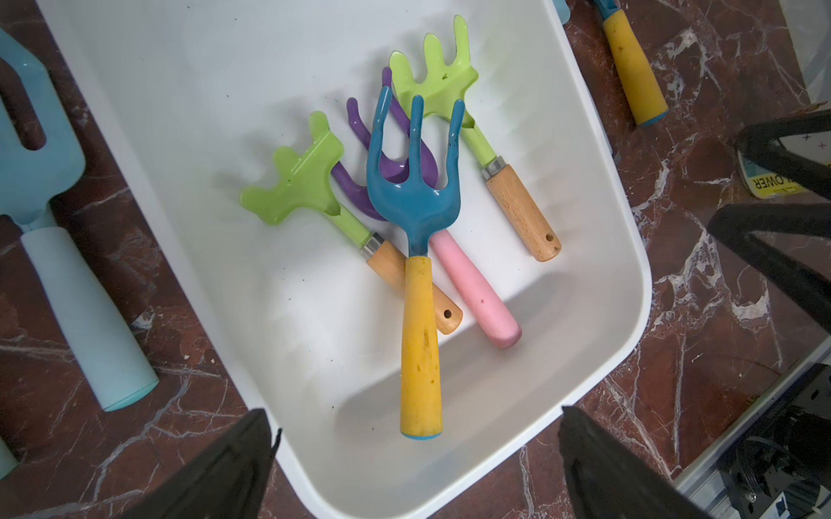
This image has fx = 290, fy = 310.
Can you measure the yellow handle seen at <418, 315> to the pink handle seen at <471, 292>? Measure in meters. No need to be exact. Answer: About 0.05 m apart.
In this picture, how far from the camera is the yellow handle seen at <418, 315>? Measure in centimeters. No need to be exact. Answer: About 18 cm.
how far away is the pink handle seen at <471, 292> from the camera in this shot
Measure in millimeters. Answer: Estimated at 218 mm.
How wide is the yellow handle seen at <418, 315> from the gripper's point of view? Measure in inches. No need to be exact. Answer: 1 in wide.
